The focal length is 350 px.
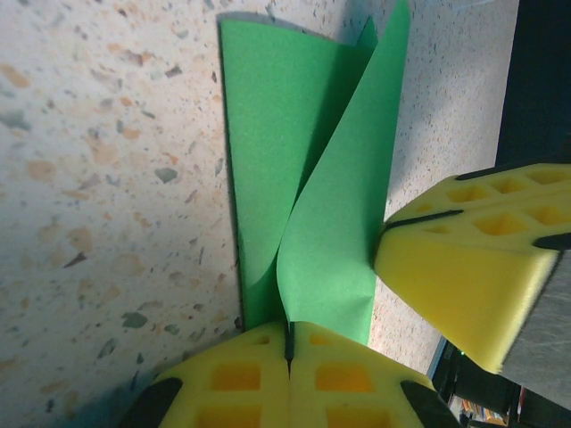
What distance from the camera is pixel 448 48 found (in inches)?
7.94

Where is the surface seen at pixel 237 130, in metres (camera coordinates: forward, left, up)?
(0.072, 0.010, 0.017)

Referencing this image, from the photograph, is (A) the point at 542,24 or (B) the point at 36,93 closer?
(B) the point at 36,93

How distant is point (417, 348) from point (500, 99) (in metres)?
0.366

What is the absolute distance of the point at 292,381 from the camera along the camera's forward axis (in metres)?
0.063

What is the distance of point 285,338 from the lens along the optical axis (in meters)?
0.078

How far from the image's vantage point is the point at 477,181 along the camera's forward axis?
109mm

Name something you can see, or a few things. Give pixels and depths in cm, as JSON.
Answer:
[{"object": "paper", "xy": [330, 232], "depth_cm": 10.0}]

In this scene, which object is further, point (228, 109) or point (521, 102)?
point (521, 102)

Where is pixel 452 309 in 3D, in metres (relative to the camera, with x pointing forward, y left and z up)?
(0.086, -0.042, -0.024)

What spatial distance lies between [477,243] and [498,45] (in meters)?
0.385

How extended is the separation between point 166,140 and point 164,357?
42mm

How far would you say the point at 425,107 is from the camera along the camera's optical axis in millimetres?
184

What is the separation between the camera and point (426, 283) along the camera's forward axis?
89 mm

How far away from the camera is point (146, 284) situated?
6.2 centimetres

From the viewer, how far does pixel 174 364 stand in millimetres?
71

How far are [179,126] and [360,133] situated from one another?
5.8 centimetres

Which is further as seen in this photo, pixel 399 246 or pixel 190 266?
pixel 399 246
